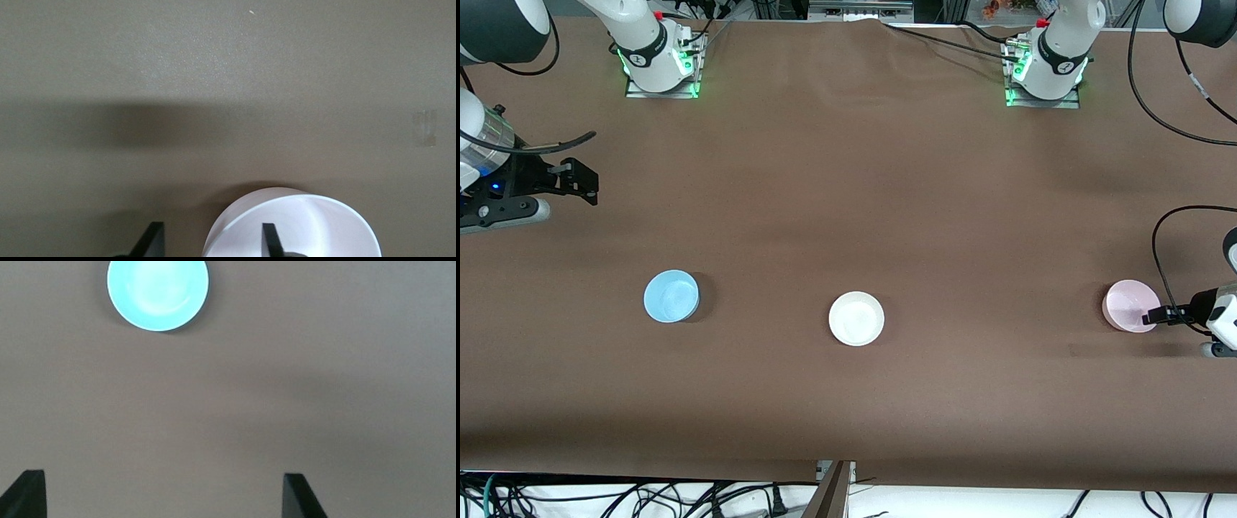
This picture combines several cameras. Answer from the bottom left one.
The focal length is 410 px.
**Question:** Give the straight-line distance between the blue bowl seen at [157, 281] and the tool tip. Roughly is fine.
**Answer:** 15 in, roughly.

